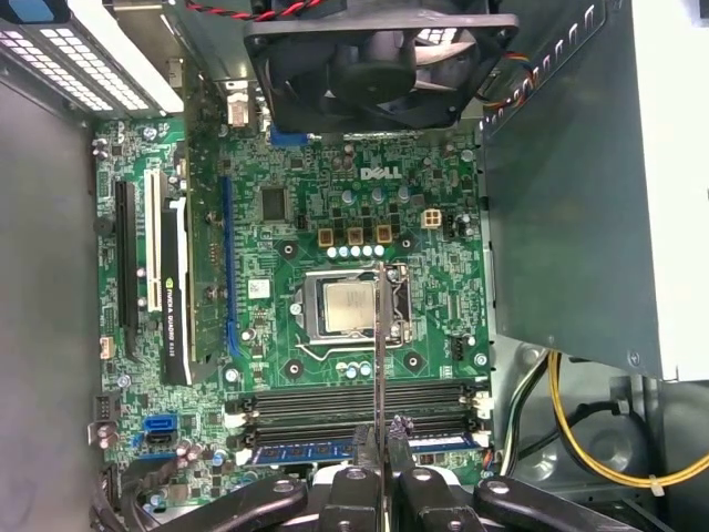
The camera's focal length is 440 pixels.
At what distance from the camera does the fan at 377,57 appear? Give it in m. 0.169 m from the camera.
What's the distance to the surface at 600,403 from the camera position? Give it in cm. Close to 29.2 cm.
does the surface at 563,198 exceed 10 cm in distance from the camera yes
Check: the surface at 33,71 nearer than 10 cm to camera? no
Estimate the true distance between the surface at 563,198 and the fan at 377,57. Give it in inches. My estimate is 4.1 in.
